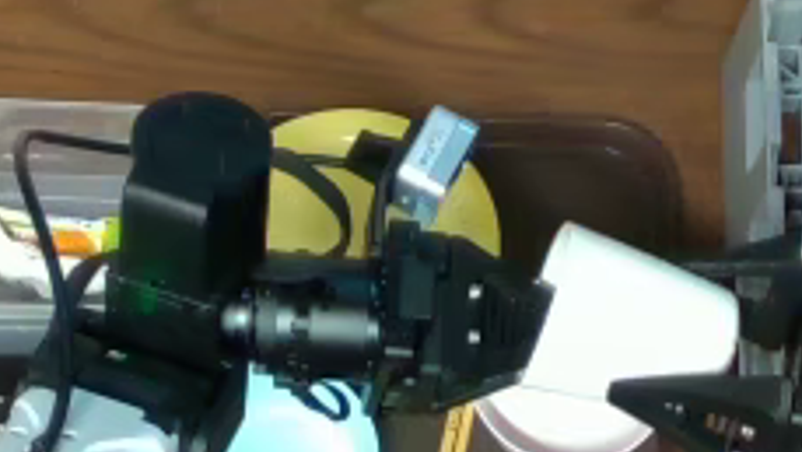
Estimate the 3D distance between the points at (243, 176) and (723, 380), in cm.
21.6
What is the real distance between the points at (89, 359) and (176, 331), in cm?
3.8
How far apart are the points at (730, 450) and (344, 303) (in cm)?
18.0
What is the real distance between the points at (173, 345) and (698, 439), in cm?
23.0
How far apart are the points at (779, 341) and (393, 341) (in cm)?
19.3
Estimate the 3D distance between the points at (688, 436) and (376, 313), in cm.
14.6
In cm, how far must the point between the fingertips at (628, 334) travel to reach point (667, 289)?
3.2
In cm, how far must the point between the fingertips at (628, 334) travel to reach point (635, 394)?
3.4
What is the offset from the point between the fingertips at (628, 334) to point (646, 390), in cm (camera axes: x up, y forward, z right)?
-2.6, -2.6, 0.4
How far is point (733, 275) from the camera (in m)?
0.708
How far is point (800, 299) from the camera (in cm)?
71.2
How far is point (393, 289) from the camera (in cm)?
67.0
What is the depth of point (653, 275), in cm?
71.9
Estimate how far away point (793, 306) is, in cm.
71.7
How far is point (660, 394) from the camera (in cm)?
68.4
